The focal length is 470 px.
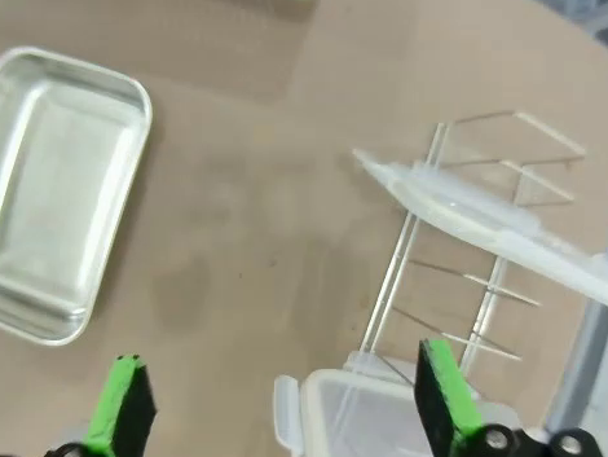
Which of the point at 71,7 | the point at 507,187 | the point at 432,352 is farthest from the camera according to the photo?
the point at 507,187

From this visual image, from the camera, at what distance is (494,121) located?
388 mm

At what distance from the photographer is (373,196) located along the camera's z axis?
36.8cm

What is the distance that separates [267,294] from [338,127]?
0.462 ft

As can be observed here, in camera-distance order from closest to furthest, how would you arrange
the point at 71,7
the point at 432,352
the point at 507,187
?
the point at 432,352, the point at 71,7, the point at 507,187

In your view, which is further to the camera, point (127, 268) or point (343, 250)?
point (343, 250)

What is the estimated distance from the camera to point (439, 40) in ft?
1.242

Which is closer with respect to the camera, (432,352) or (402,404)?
(432,352)

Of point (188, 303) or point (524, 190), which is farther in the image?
point (524, 190)

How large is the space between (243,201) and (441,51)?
214 mm

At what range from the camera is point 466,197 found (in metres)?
0.384

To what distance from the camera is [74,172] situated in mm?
329

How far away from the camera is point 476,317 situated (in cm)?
38.5

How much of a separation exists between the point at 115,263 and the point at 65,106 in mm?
130

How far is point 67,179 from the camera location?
12.93 inches

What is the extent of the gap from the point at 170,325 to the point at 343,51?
0.256m

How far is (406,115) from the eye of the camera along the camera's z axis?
0.373 meters

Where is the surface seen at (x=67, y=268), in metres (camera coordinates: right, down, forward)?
(-0.180, 0.029, 0.327)

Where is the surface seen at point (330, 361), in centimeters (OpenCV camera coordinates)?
(2.1, 10.5, 36.2)

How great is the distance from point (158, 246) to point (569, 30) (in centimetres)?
44.5

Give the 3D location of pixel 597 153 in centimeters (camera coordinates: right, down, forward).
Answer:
(29.7, -8.0, 41.1)

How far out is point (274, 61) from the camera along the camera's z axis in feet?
1.163

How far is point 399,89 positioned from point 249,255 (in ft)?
0.595
